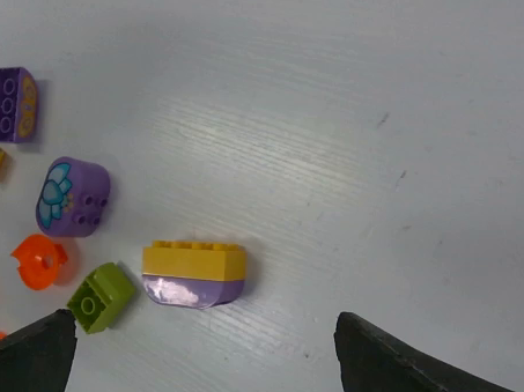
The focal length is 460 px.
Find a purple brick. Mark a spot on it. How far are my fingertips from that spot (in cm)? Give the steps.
Where the fingertips would meet: at (203, 321), depth ≈ 14.9 cm
Purple brick: at (15, 103), depth ≈ 38.3 cm
Forward = object depth - fingertip depth = 38.3 - 14.9 = 23.4 cm
Right of the fingertips ≈ -16.8 cm
Down from the fingertips ≈ -15.5 cm
Straight-line distance = √(forward² + right² + down²) = √(23.4² + (-16.8)² + (-15.5)²) = 32.7 cm
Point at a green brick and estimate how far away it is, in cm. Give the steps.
Pixel: (101, 297)
Edges: (83, 279), (118, 314)
Size in the image = √((118 - 83)² + (314 - 279)²) = 49 px
Real size ≈ 3.8 cm
Distance = focal length · real size / size in the image = 460 · 3.8 / 49 = 35.7 cm
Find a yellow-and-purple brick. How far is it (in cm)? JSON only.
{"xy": [193, 273], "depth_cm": 29.2}
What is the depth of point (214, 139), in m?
0.318
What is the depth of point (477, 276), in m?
0.246
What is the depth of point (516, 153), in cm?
23.6
